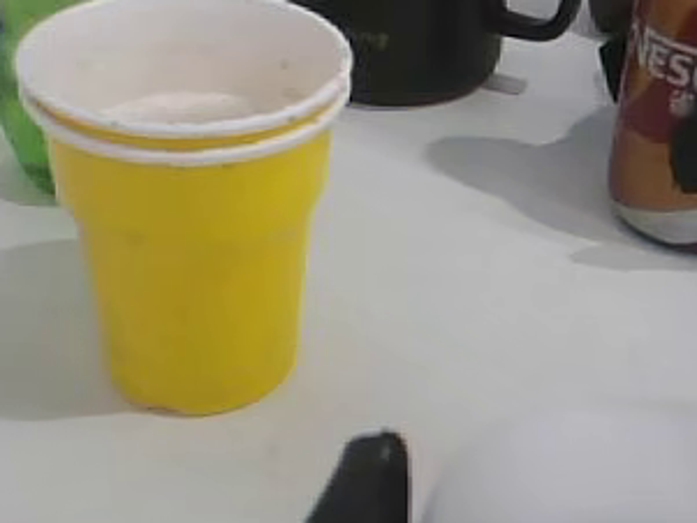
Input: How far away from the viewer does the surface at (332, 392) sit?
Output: Around 28.5 centimetres.
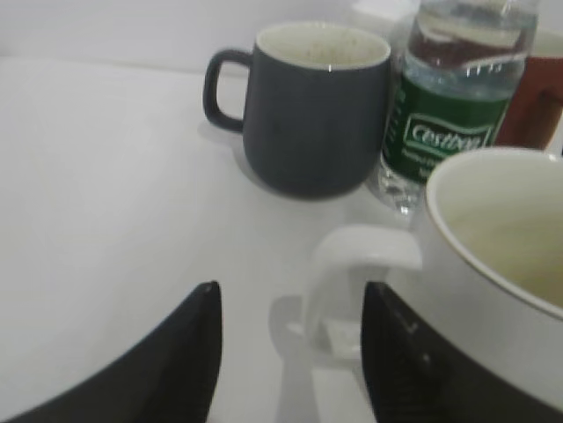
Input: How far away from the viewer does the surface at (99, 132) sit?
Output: Around 31.9 centimetres.
